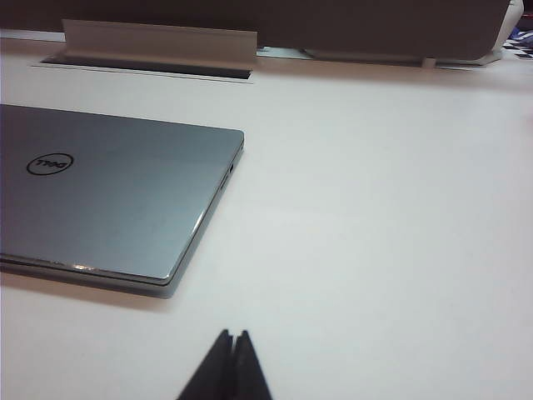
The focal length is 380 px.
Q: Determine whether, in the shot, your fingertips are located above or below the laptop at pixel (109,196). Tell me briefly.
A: In the shot, the fingertips are below the laptop at pixel (109,196).
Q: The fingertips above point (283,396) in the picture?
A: Yes.
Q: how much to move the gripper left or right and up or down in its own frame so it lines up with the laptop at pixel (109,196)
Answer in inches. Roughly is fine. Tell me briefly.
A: Go 5 in to the left and 3 in down.
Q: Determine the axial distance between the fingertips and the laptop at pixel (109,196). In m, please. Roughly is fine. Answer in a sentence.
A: Moving straight along its axis, the tool tip reaches the level of the laptop at pixel (109,196) after 0.21 m.
